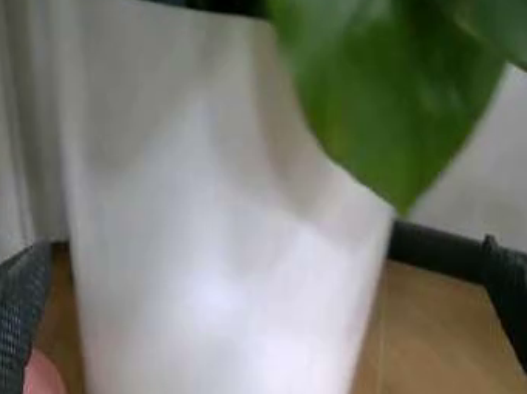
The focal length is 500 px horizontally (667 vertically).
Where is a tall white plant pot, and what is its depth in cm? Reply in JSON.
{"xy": [203, 260], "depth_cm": 40.7}
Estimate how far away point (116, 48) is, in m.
0.372
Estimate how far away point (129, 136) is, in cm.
39.3
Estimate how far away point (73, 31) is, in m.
0.405
